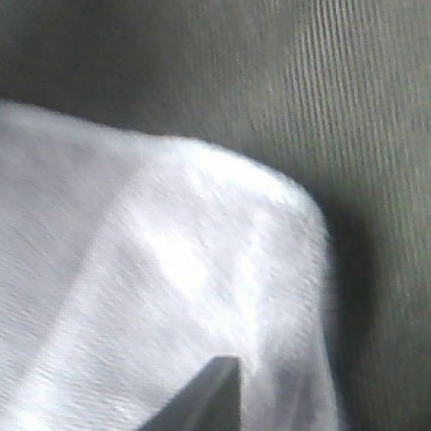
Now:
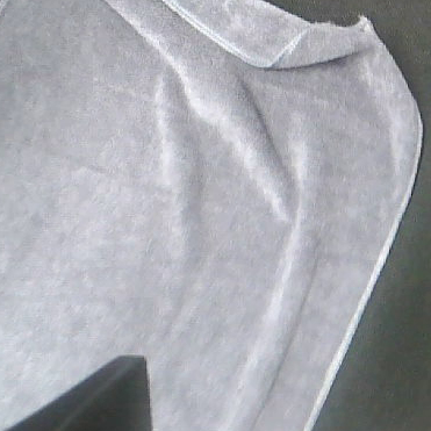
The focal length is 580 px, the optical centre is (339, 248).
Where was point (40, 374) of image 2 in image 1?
out of view
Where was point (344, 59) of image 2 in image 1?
out of view
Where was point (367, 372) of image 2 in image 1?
out of view
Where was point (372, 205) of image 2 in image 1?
out of view
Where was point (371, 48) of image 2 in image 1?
out of view
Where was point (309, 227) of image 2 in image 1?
out of view
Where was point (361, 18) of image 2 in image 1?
out of view
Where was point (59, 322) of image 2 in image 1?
out of view
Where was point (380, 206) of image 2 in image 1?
out of view
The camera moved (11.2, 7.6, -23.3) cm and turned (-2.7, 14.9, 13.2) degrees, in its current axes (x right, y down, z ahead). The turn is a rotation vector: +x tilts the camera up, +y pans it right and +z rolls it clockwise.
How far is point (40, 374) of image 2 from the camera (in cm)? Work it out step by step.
Same point in image 1: out of view, so can't triangulate
Depth by eye: about 36.0 cm
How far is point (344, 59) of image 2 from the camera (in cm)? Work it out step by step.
Same point in image 1: out of view, so can't triangulate
Depth by eye: about 38.5 cm
